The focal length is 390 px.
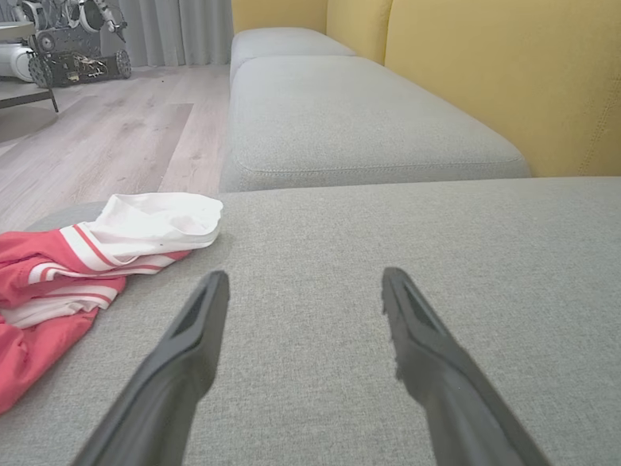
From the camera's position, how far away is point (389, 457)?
0.20 m

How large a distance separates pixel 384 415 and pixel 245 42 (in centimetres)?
218.1

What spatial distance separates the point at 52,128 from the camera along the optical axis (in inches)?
75.04

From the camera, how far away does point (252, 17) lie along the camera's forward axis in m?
2.67

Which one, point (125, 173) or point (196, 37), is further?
point (196, 37)

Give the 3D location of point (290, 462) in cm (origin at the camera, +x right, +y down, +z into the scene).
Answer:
(-1.1, 12.3, 20.2)

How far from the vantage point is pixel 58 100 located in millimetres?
2413

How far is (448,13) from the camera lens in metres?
1.07

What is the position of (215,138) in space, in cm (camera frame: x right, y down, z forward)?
(-44.1, -43.6, 180.4)

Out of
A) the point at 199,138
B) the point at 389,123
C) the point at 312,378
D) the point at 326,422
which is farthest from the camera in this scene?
the point at 199,138

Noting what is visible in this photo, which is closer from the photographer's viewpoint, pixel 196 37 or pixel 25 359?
pixel 25 359

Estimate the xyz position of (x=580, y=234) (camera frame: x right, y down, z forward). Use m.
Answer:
(0.264, 0.002, 0.378)

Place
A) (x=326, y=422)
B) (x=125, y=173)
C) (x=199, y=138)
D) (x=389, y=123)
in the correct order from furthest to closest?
(x=199, y=138)
(x=125, y=173)
(x=389, y=123)
(x=326, y=422)

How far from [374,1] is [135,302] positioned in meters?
1.72

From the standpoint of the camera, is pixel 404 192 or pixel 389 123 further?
pixel 389 123

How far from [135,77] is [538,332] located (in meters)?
3.40

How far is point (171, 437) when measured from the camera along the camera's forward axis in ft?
0.22

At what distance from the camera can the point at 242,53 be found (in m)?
1.79

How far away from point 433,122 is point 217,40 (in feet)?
10.71

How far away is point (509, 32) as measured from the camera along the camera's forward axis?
2.690 feet

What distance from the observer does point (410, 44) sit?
52.29 inches

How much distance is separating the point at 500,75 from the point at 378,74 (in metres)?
0.43

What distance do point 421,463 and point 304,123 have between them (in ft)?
2.13
